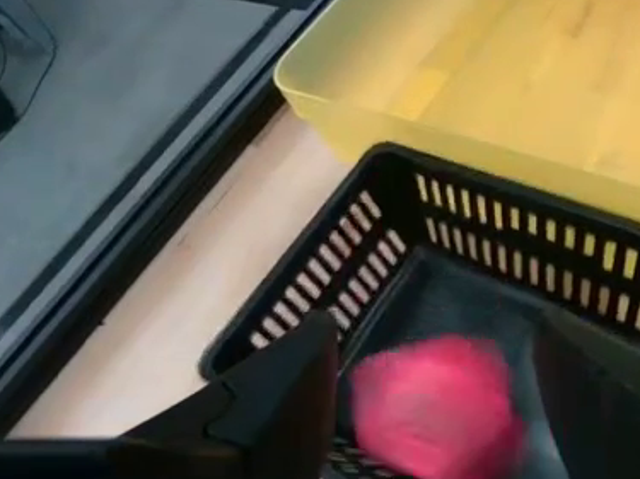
Query: Which is closer: the surface at [355, 348], the surface at [577, 353]? Answer in a sentence.
Result: The surface at [577, 353] is nearer the lens.
Query: When you look at this photo, can you tell me which of the two, the surface at [28, 423] or the surface at [40, 123], is positioned farther away from the camera that took it? Tell me briefly.
Result: The surface at [40, 123], by depth.
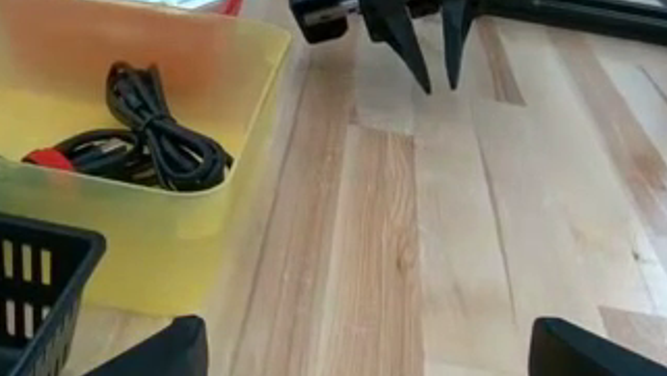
Query: Which is closer: the surface at [443, 339], the surface at [67, 308]? Answer in a sentence.
Result: The surface at [67, 308] is nearer the lens.
Query: When you look at this photo, can you tell me which of the two, the surface at [223, 350] or the surface at [632, 293], is positioned farther away from the camera that took it? Tell me briefly.
Result: The surface at [632, 293], by depth.
